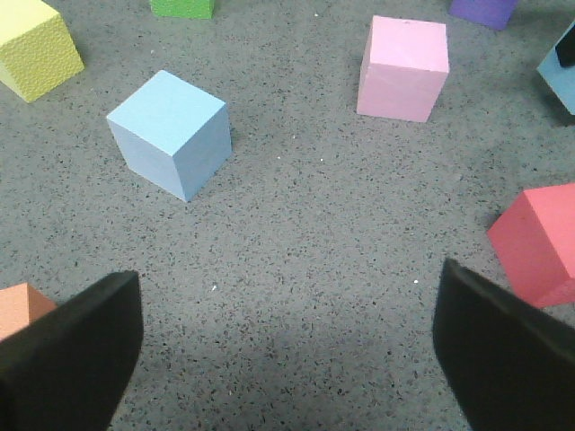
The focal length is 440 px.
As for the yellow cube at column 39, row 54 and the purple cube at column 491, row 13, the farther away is the purple cube.
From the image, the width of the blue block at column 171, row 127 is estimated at 83mm.
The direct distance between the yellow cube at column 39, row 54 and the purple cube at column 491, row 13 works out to 431mm.
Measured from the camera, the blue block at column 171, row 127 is 303mm away.
